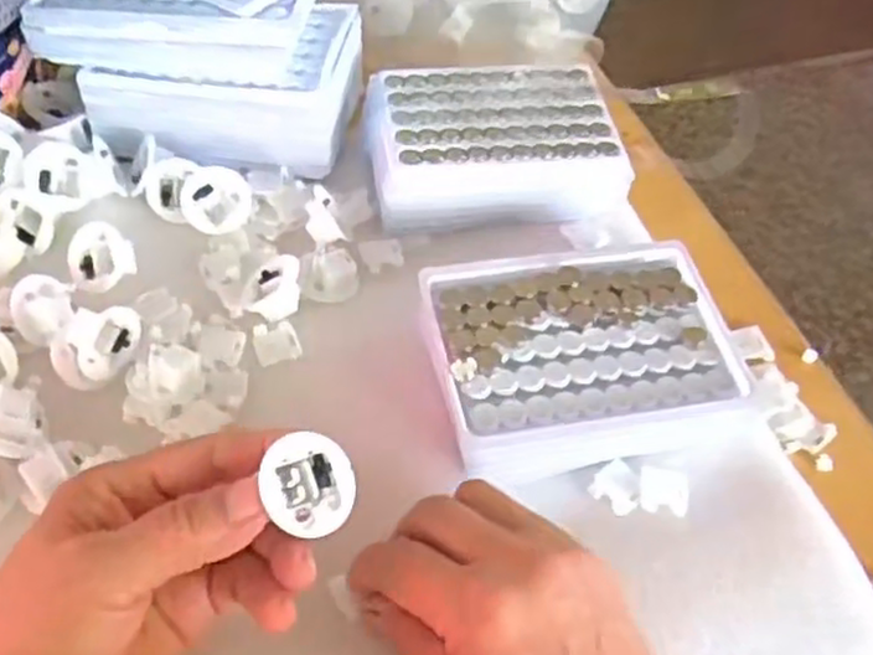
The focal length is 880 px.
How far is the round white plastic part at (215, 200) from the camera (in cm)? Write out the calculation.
Edge pixels: (179, 200), (252, 200)
True size ≈ 3.6 cm
Size in the image = 252 − 179 = 73 px
Depth = focal length × true size ÷ size in the image = 880 × 3.6 ÷ 73 = 43.4 cm
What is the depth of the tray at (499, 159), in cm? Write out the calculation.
Edge pixels: (367, 152), (621, 142)
True size ≈ 13.7 cm
Size in the image = √((621 − 367)² + (152 − 142)²) = 254 px
Depth = focal length × true size ÷ size in the image = 880 × 13.7 ÷ 254 = 47.5 cm
